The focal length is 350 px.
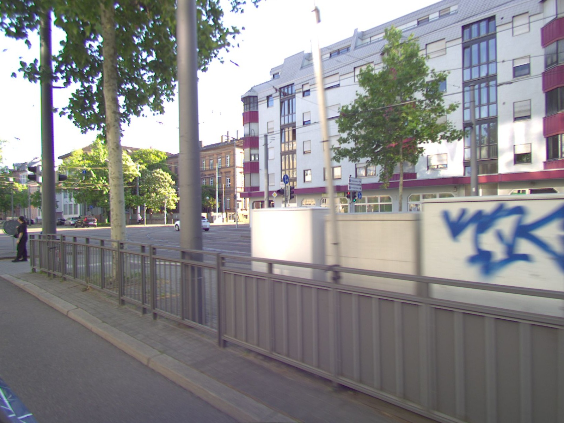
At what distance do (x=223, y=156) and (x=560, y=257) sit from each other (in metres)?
72.6

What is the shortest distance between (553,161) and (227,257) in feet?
67.9

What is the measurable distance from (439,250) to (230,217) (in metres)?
69.7

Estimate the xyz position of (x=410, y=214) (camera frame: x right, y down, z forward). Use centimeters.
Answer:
(1013, 27, 2794)

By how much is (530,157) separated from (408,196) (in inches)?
322

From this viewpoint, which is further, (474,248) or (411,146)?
(411,146)

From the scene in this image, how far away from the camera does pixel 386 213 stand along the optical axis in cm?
2929

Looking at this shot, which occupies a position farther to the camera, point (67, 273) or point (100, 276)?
point (100, 276)

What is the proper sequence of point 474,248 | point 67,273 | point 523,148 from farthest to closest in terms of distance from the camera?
point 523,148
point 67,273
point 474,248

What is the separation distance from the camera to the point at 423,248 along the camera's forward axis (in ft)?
8.06

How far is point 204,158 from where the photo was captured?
76.6 meters

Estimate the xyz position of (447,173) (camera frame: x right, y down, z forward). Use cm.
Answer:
(1213, -271, 2600)

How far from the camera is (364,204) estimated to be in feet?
101

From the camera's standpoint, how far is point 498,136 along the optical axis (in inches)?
943

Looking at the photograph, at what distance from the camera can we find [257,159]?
39119 mm

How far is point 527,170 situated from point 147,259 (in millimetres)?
25560

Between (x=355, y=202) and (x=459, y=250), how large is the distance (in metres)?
25.2

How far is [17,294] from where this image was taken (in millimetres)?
7349

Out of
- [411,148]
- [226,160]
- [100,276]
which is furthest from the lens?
[226,160]

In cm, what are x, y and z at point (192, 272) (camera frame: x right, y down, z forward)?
(-253, 167, 984)

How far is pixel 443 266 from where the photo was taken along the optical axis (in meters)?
2.47

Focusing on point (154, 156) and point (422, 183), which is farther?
point (154, 156)

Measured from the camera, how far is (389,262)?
2.63 metres
